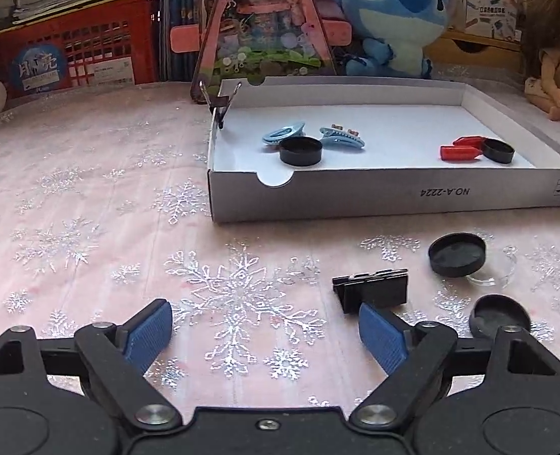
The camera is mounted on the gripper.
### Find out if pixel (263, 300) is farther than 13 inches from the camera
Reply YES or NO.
NO

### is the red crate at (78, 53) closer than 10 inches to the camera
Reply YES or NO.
NO

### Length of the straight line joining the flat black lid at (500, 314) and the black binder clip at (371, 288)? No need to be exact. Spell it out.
Three inches

